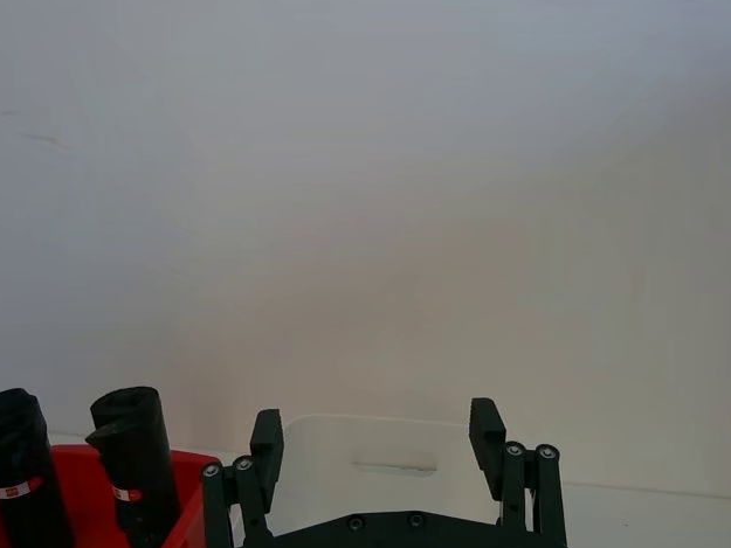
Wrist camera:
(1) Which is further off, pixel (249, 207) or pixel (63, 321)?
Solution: Pixel (63, 321).
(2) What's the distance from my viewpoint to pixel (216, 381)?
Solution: Approximately 50.7 cm.
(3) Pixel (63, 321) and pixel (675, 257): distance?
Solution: Approximately 61.9 cm.
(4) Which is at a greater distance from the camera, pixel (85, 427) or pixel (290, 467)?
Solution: Pixel (85, 427).
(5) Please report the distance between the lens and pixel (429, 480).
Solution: Approximately 41.3 cm.
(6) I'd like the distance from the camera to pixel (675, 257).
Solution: Approximately 40.3 cm.
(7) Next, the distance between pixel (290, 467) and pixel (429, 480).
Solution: Approximately 12.6 cm.
